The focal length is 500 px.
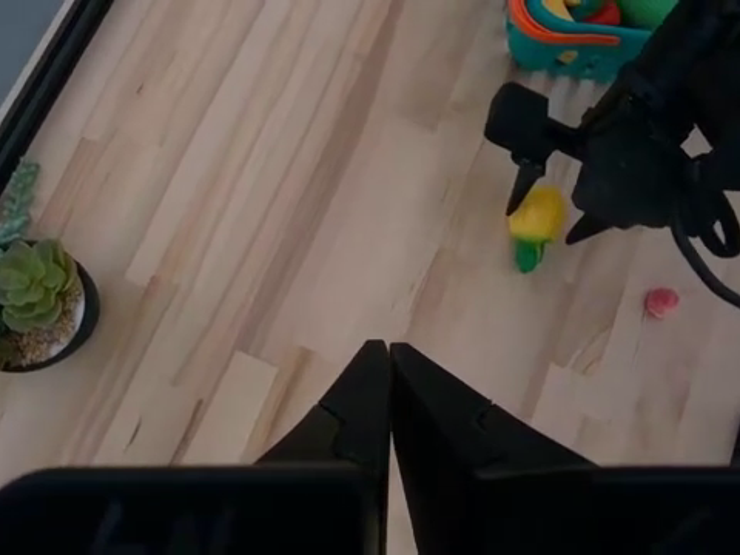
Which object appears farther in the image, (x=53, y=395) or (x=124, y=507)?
(x=53, y=395)

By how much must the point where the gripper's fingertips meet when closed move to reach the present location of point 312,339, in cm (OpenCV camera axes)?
(-5.7, 3.6, 34.1)

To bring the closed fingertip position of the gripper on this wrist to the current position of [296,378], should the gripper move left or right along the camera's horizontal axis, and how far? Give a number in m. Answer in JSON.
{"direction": "left", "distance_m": 0.070}

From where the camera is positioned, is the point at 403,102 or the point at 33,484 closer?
the point at 33,484

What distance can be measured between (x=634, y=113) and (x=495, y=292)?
200 millimetres

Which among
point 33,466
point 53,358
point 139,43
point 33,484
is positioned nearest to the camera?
point 33,484

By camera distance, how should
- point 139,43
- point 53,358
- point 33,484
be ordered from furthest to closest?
point 139,43 > point 53,358 > point 33,484

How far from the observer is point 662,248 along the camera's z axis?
51.6 cm

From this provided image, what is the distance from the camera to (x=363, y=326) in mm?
459

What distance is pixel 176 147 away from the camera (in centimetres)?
46.1

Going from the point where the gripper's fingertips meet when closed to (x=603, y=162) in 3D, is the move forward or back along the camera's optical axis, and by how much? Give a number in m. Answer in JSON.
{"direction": "forward", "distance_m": 0.231}

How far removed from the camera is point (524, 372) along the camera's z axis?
47.4 centimetres

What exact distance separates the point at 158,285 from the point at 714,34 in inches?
17.15

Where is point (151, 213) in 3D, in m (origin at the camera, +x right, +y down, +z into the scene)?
(-0.201, -0.059, 0.448)

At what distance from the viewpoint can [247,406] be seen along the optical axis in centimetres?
43.3

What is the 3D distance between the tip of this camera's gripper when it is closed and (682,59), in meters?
0.305

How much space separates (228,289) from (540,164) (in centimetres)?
28.4

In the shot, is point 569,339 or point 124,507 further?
point 569,339

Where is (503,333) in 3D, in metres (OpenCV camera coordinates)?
(0.125, 0.053, 0.477)

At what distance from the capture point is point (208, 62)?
0.479 metres

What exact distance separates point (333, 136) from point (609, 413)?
373 millimetres

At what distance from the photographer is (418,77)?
1.667ft

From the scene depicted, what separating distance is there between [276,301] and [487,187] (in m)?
0.234

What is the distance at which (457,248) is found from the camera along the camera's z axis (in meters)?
0.484

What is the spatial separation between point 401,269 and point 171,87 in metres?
0.281

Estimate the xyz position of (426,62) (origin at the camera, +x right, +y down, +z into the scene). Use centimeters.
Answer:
(5.7, -21.9, 51.2)

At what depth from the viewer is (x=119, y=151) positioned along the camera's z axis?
45.3cm
